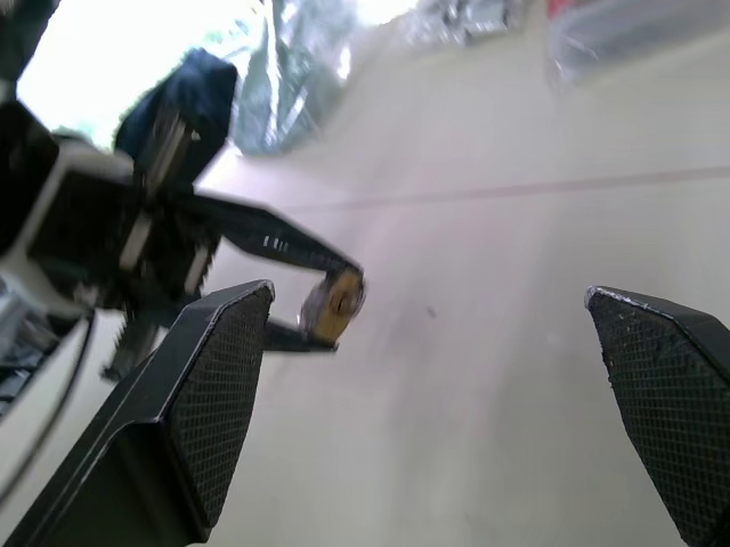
Distance of the point at <234, 238> relative to the point at <181, 478>?
(a) 12cm
(b) 29cm
(c) 44cm
(d) 18cm
a
Using depth, how far is the point at <544, 70> from the point at <722, 341>?
(a) 66cm
(b) 31cm
b
How far is it from the point at <676, 435> over to the point at <301, 92>?
(a) 26cm
(b) 47cm
b
